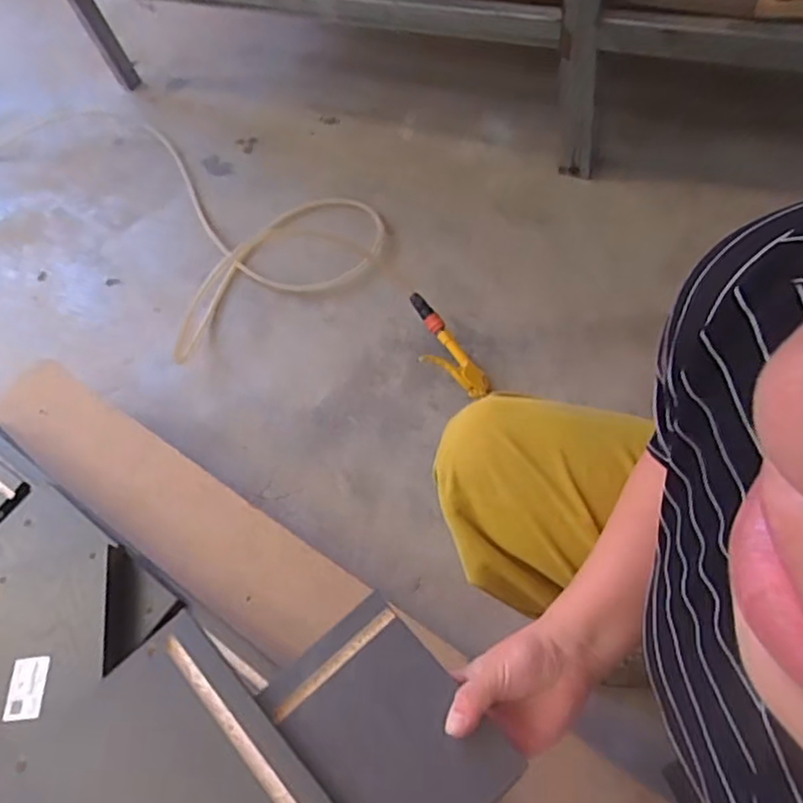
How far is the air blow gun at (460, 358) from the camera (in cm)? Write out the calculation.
Edges: (410, 295), (488, 394)
Actual size ≈ 21.1 cm
Apparent size = √((488 − 410)² + (394 − 295)²) = 126 px
Focal length ≈ 650 px
Depth = focal length × actual size / apparent size = 650 × 21.1 / 126 = 108.8 cm
